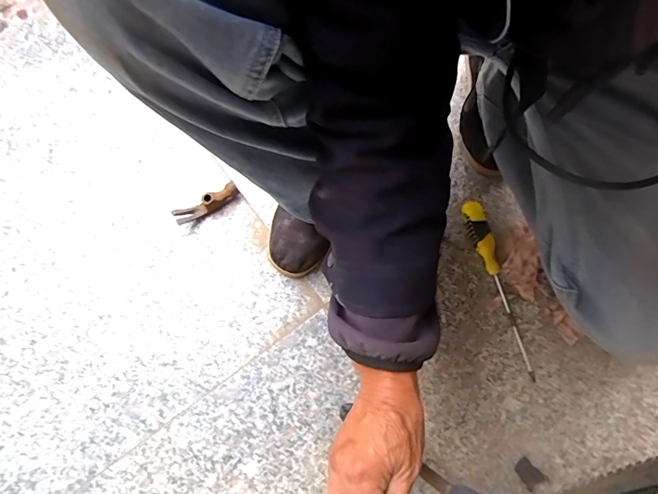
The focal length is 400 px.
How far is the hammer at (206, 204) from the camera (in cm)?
61.2
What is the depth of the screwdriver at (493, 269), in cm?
56.0
